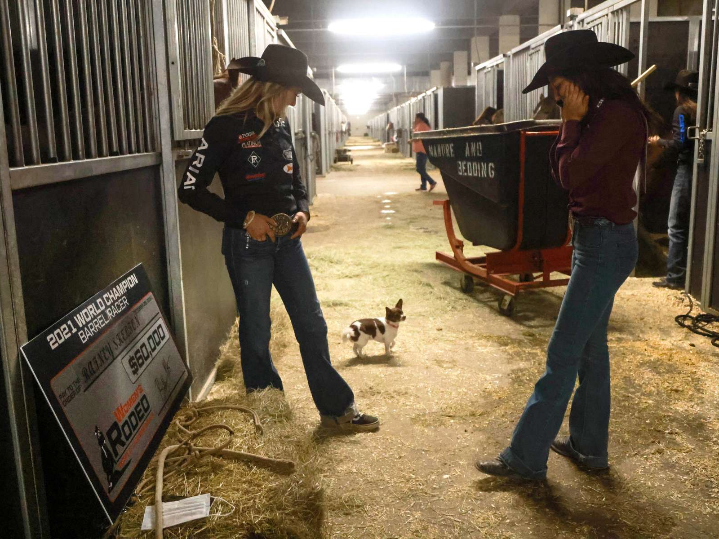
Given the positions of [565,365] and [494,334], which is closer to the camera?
[565,365]

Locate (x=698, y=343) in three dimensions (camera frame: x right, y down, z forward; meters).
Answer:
(2.32, 0.51, 4.53)

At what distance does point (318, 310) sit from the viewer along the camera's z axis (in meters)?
3.09

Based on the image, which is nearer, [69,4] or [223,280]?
[69,4]

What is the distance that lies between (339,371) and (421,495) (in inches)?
59.5

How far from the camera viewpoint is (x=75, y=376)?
1881mm

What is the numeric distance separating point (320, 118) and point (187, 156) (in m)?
15.2

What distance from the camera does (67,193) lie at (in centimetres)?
203

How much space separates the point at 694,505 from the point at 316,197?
11.9 meters

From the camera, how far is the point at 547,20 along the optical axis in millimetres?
17053

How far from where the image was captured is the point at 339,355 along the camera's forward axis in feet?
14.6

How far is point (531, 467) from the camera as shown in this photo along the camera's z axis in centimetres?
274

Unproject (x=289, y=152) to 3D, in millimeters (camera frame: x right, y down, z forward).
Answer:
(-314, -524, 2975)

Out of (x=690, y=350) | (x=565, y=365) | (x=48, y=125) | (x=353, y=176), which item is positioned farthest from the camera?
(x=353, y=176)

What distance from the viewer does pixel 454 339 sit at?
4.74 m

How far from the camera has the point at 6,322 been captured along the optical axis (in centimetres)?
165

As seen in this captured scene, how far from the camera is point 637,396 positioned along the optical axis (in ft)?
12.0

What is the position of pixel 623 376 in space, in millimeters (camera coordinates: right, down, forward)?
(1579, 638, 3958)

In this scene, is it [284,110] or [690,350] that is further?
[690,350]

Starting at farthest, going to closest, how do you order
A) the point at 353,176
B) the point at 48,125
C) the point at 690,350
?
the point at 353,176
the point at 690,350
the point at 48,125

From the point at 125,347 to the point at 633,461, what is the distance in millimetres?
2229

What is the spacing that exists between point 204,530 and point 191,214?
2064mm

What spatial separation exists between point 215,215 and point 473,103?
18.0 m
